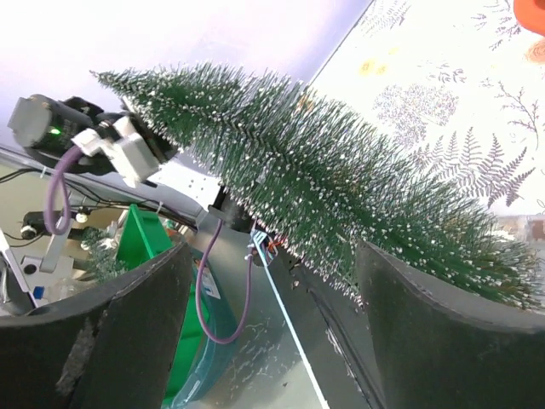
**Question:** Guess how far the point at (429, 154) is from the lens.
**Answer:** 18.0 inches

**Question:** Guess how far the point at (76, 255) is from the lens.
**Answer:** 31.8 inches

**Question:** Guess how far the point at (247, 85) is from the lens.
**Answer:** 8.2 inches

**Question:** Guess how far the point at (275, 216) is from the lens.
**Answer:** 8.6 inches

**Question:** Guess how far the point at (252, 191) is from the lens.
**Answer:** 8.5 inches

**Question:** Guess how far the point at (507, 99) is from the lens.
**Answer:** 15.9 inches

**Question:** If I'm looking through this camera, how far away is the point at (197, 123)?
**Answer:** 8.2 inches

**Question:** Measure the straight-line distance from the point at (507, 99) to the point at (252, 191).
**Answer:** 14.7 inches

